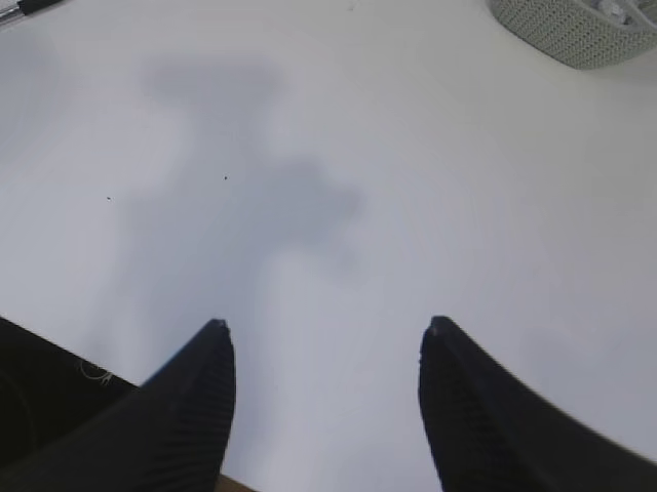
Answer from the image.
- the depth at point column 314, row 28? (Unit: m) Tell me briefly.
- 0.416 m.
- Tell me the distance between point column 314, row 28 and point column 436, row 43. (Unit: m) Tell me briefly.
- Close to 0.105 m.
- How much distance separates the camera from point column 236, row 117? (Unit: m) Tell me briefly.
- Around 0.390 m.
